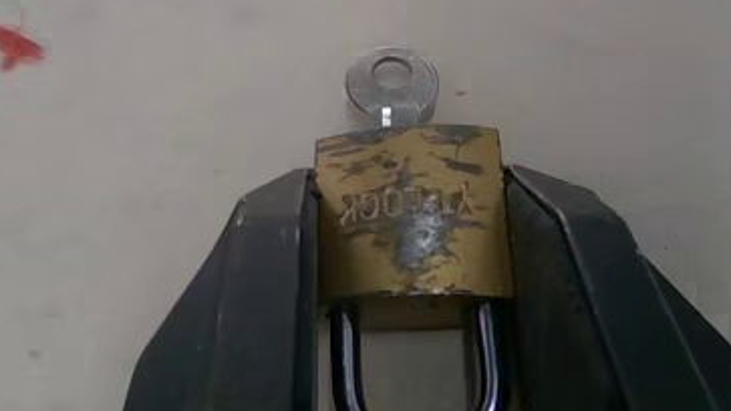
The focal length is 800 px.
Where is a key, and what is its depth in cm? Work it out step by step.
Position in the image: (393, 91)
Edges: (345, 87), (437, 87)
Apparent span = 437 - 345 = 92 px
Physical span: about 1.2 cm
Depth = focal length * physical span / apparent span = 800 * 1.2 / 92 = 10.4 cm
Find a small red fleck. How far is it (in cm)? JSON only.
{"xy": [11, 41], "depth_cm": 12.2}
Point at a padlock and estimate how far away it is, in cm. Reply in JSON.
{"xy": [407, 236], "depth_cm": 9.0}
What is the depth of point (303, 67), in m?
0.11
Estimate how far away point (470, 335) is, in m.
0.09
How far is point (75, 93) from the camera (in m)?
0.11
